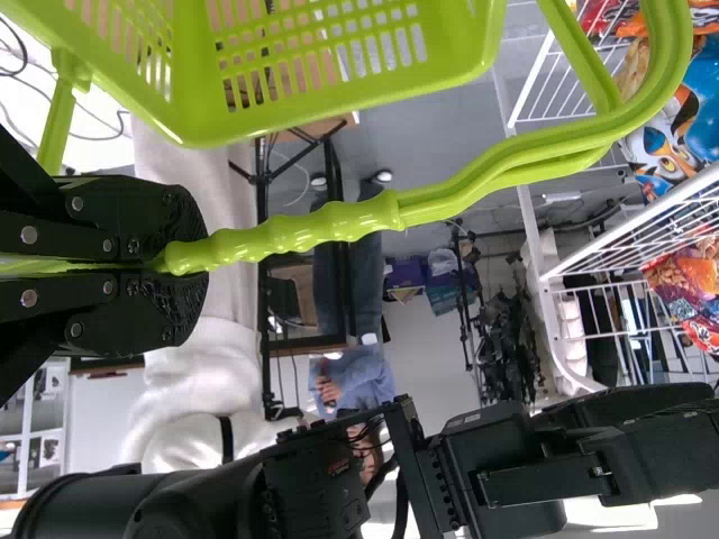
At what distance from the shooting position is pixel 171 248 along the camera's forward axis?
170mm

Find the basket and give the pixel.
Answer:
(466,61)

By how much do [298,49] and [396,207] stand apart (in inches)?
9.08

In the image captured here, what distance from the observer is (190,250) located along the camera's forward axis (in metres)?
0.169

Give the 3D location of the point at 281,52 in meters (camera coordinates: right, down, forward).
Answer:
(-0.059, -0.163, 0.335)

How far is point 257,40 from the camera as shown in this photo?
13.23 inches

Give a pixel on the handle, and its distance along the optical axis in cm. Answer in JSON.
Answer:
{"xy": [303, 233], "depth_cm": 16.5}

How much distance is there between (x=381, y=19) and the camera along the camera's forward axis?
12.72 inches

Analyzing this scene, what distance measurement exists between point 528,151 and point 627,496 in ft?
0.507

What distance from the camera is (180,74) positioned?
325mm

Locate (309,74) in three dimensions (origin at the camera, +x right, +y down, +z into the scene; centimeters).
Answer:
(-3.7, -14.4, 33.2)

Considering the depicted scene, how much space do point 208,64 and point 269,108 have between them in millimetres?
60

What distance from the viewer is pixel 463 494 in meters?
0.220

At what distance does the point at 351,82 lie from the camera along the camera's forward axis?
326 millimetres

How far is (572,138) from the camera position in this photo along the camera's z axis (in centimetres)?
15.3

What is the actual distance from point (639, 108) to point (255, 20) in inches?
11.26
